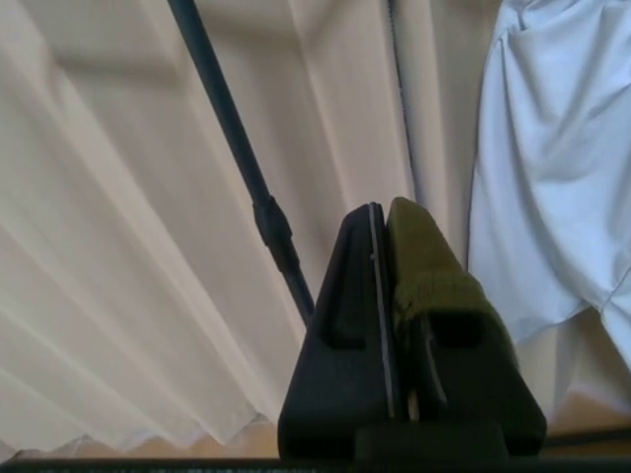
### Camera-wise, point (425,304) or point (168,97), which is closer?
point (425,304)

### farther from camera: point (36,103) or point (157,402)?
point (157,402)

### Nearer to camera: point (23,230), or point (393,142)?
point (393,142)

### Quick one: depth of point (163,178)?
636 mm

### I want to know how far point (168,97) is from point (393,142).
308 mm

